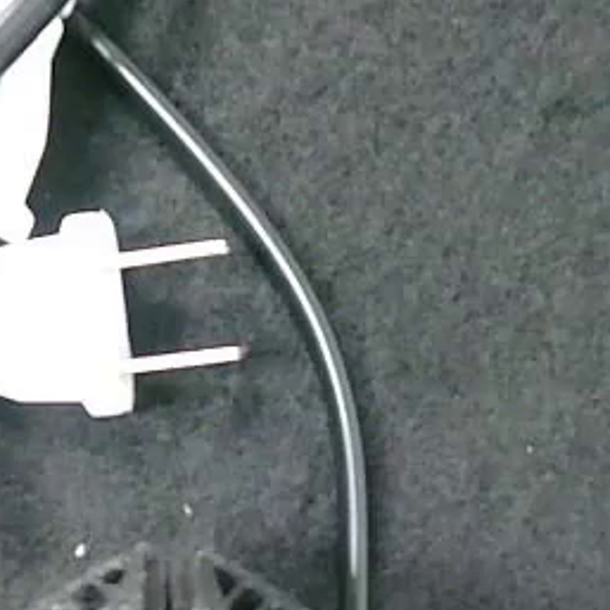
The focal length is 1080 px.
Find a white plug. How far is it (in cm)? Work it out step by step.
Position in the image: (32, 323)
Edge pixels: (22, 242), (95, 417)
Apparent size = sqrt((95 - 22)^2 + (417 - 242)^2) = 190 px
Actual size ≈ 2.2 cm
Depth = focal length * actual size / apparent size = 1080 * 2.2 / 190 = 12.5 cm
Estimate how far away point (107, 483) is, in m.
0.135
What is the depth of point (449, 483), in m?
0.135
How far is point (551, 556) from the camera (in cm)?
13.4
